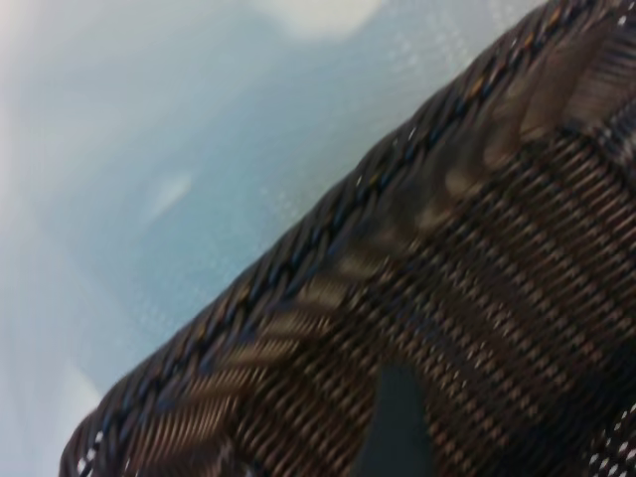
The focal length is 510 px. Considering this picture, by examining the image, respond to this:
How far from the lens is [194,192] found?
0.277 meters

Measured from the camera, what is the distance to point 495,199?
25.8cm

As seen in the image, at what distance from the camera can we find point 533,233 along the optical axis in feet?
0.848

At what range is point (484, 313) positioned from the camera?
0.263 metres

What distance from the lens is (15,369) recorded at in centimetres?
29.1

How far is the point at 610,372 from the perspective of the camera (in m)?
0.259

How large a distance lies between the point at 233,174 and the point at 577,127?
6.91 inches

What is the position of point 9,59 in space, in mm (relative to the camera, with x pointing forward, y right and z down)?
(278, -169, -89)

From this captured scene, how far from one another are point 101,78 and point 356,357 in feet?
0.655

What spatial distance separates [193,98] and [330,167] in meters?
0.081

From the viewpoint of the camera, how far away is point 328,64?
0.268m

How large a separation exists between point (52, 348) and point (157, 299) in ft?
0.218

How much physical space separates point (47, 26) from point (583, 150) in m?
0.284

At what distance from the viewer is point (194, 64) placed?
27.2cm

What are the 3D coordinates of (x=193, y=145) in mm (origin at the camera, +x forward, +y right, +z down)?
(275, -70, -43)

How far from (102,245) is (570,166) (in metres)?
0.247

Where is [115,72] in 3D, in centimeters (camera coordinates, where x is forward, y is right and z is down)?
(27.5, -11.1, -8.2)

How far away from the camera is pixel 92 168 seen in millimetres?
279
